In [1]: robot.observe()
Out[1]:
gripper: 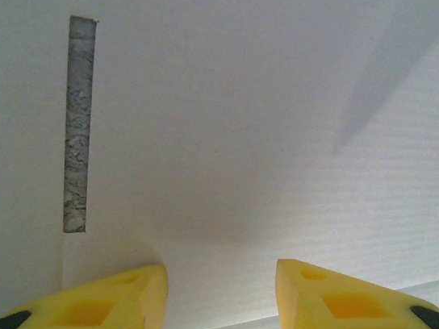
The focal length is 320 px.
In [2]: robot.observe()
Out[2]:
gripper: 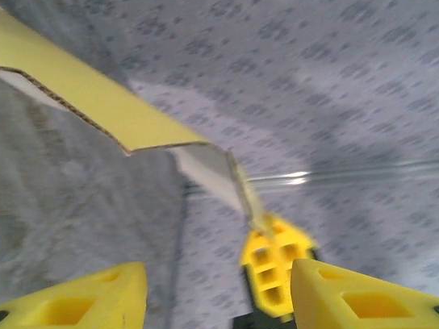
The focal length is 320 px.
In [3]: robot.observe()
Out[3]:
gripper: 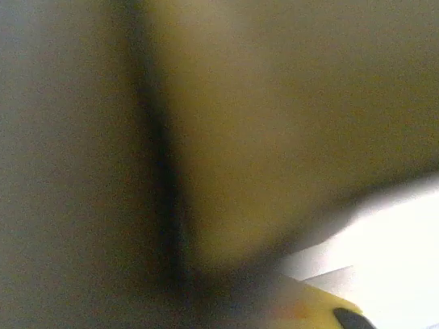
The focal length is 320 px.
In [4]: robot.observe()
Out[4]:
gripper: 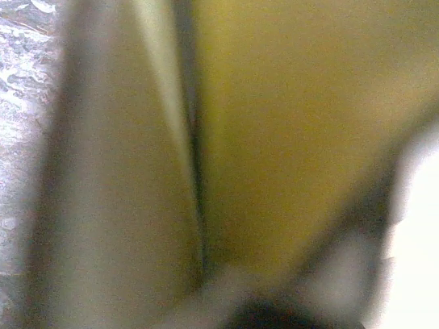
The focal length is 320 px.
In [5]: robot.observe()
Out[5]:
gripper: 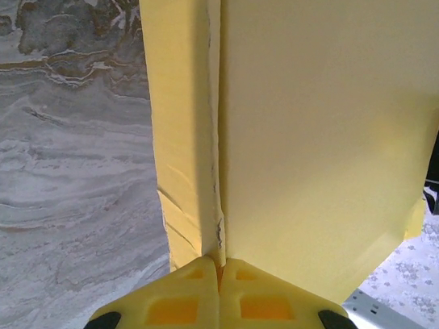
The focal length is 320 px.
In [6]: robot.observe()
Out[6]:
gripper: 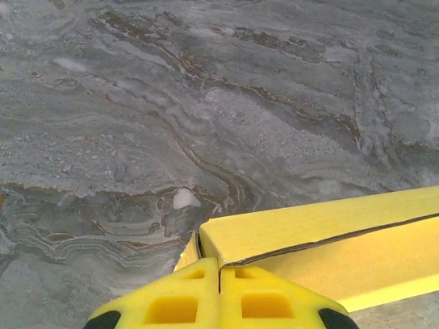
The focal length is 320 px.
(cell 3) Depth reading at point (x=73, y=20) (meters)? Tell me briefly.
The depth of point (x=73, y=20) is 0.168 metres.

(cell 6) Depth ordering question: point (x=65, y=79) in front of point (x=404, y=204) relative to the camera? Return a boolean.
false

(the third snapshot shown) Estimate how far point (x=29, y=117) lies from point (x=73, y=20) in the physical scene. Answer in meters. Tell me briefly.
The distance from point (x=73, y=20) to point (x=29, y=117) is 0.060 metres.

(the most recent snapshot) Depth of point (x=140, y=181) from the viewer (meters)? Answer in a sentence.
From where the picture was taken, point (x=140, y=181) is about 0.255 metres away.

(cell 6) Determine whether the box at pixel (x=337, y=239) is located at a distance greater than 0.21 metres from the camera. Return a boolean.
false

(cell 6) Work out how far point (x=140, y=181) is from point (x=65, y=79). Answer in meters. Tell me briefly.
Between point (x=140, y=181) and point (x=65, y=79), the distance is 0.130 metres.

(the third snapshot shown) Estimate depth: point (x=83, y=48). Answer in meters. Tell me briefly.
Looking through the camera, point (x=83, y=48) is about 0.161 metres away.

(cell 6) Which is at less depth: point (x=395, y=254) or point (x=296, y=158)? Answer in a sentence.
Between point (x=296, y=158) and point (x=395, y=254), the nearer to the camera turns out to be point (x=395, y=254).

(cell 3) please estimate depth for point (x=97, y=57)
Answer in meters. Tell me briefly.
The distance between the lens and point (x=97, y=57) is 0.160 metres.

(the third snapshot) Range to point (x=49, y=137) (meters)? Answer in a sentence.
From where the picture was taken, point (x=49, y=137) is about 0.144 metres away.

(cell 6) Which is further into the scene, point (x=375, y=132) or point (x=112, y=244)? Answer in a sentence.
Comparing point (x=375, y=132) with point (x=112, y=244), the object at greater depth is point (x=375, y=132).

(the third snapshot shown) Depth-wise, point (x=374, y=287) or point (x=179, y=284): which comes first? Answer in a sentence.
Comparing how far point (x=374, y=287) and point (x=179, y=284) are from the camera, the nearer is point (x=179, y=284).

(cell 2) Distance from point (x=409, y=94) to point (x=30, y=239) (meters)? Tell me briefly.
The straight-line distance between point (x=30, y=239) and point (x=409, y=94) is 0.679 metres.

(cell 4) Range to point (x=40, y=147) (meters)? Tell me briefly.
The camera depth at point (x=40, y=147) is 0.274 metres.

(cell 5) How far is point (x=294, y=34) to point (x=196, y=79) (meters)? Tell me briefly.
As the crow flies, point (x=294, y=34) to point (x=196, y=79) is 0.038 metres.

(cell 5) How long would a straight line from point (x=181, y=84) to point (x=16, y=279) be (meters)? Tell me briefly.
Point (x=181, y=84) and point (x=16, y=279) sit about 0.146 metres from each other.

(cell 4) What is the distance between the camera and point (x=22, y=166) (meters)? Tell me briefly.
Point (x=22, y=166) sits 0.264 metres from the camera.

